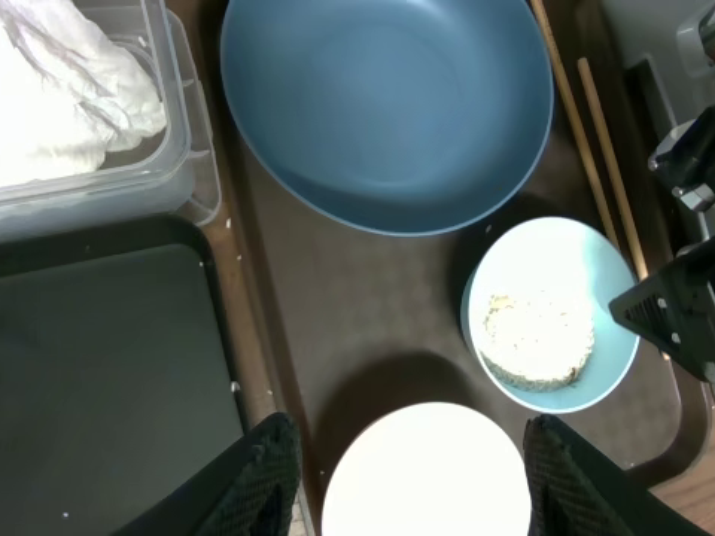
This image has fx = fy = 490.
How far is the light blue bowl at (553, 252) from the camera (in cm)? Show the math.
Real size ≈ 12.3 cm
Opposite edges: (488, 250), (619, 380)
Size in pixels = √((619 - 488)² + (380 - 250)²) = 185 px
Distance = focal length · real size / size in pixels = 490 · 12.3 / 185 = 32.6 cm
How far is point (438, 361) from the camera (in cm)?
32.3
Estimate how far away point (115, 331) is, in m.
0.276
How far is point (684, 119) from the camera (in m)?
0.343
